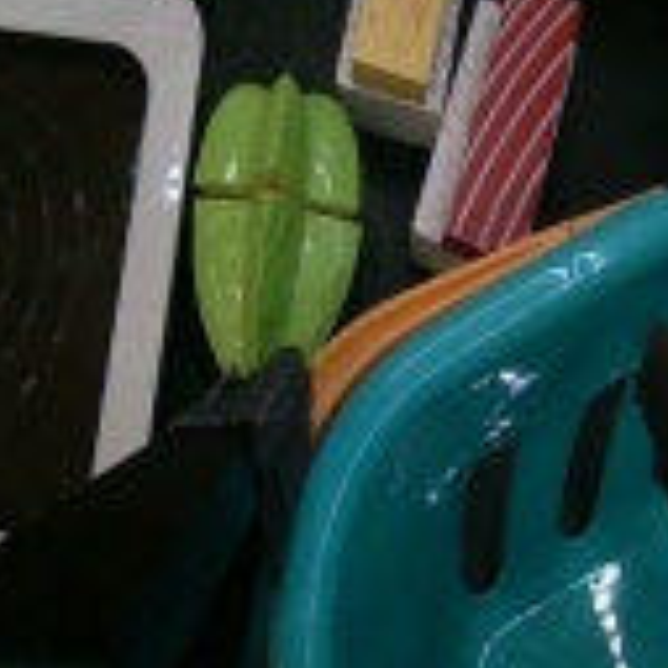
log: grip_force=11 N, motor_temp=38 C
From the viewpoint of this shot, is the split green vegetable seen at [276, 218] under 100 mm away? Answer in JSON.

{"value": false}

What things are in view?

Teal basket, orange rim, green toy starfruit, two small boxes, white-framed dark object

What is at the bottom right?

It is a shiny teal plastic basket with slots in its side.

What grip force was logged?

The logged grip force was 11 N.

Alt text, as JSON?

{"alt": "A teal plastic basket beside a green toy fruit and small boxes on a dark surface"}

